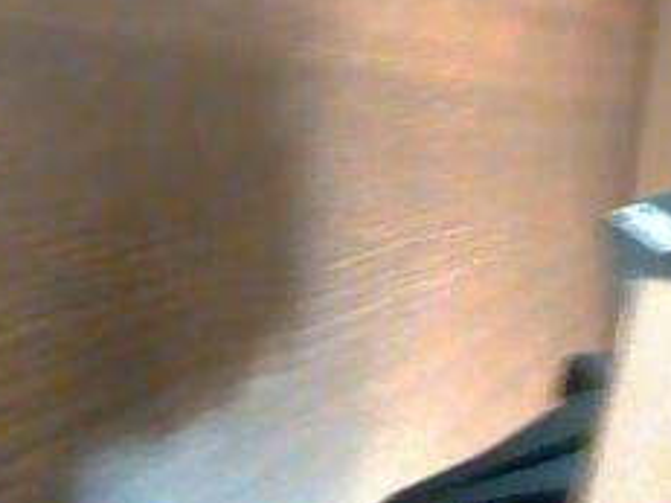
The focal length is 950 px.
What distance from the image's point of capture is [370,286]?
372 mm

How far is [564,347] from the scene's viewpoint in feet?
2.427

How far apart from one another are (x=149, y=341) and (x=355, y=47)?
0.143 meters

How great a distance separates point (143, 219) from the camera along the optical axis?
0.770 ft

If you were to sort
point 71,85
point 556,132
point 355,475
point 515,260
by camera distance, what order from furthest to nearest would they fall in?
point 556,132 → point 515,260 → point 355,475 → point 71,85

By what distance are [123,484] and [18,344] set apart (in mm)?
58

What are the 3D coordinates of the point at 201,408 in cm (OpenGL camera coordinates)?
(-3.9, -4.5, -27.0)

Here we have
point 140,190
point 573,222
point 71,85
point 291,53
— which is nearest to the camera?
point 71,85

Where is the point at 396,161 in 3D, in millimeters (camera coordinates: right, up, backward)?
(24, 36, -381)

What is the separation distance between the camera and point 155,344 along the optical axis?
245 mm

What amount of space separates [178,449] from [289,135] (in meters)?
0.103

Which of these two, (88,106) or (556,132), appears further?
(556,132)

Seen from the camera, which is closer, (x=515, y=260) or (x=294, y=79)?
(x=294, y=79)

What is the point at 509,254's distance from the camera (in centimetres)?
55.3

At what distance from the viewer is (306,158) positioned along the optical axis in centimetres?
31.0

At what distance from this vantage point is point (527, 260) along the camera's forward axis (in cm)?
59.1

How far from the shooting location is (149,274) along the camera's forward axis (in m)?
0.239

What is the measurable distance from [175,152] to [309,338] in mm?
107

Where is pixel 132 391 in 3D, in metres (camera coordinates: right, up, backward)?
(-0.052, -0.036, -0.238)

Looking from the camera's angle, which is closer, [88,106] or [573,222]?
[88,106]

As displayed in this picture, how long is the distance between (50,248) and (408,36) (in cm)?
20.9

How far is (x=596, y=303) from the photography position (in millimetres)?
835

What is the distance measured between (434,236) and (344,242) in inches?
3.86
